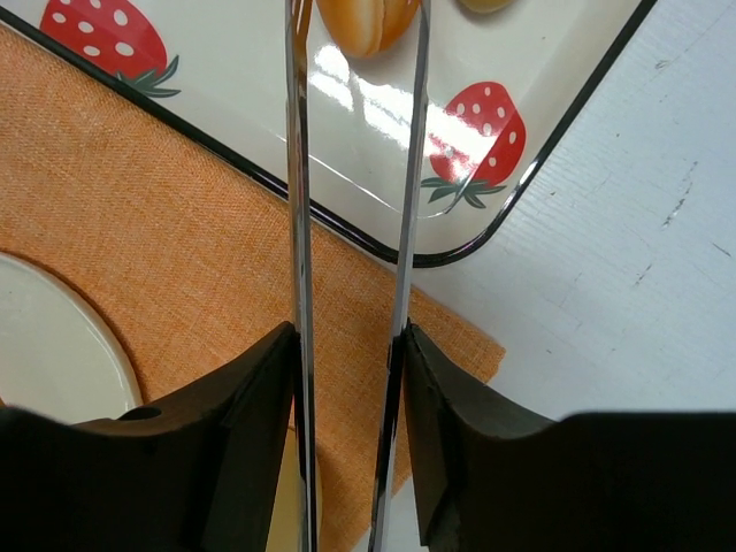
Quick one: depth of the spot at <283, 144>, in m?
Estimated at 0.232 m.

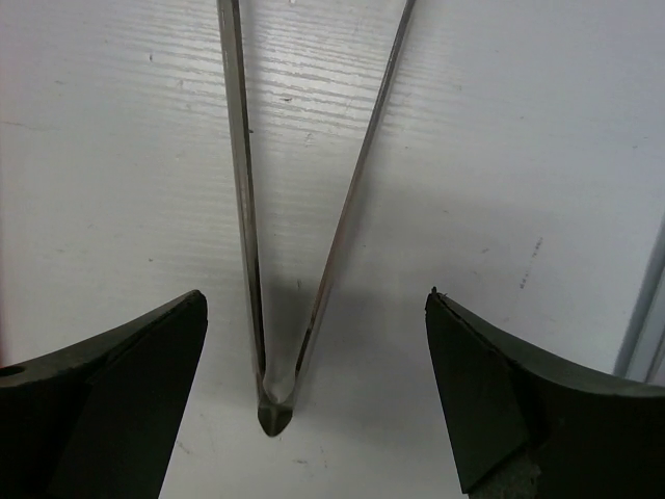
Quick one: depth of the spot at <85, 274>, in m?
Estimated at 0.191 m.

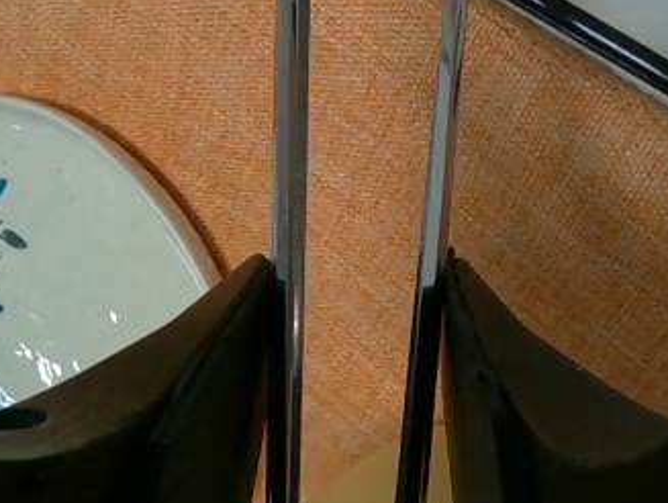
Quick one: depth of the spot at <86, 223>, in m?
Estimated at 0.298 m.

